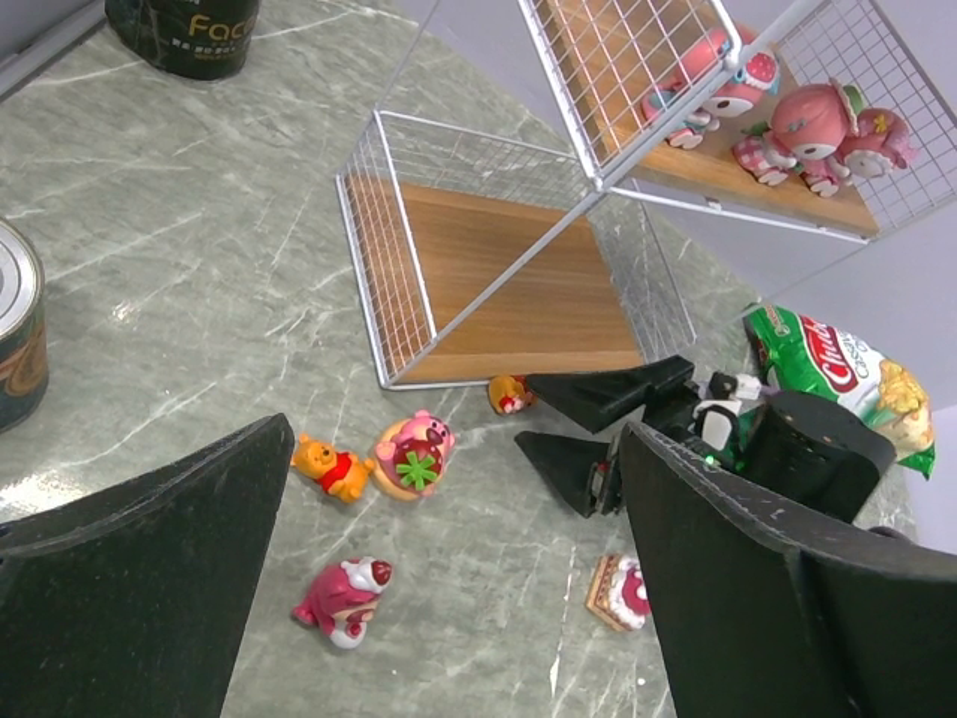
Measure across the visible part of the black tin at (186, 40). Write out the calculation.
True size ~ 9.3 cm
Opposite edges: (120, 40), (250, 40)
Size in pixels = 250 - 120 = 130 px
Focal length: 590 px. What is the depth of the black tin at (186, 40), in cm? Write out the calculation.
Depth = focal length * true size / size in pixels = 590 * 9.3 / 130 = 42.2 cm
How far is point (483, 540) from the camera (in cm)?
43.6
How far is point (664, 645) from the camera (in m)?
0.11
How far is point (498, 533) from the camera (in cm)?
44.5
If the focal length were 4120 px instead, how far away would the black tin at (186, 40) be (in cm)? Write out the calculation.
Depth = focal length * true size / size in pixels = 4120 * 9.3 / 130 = 294.7 cm
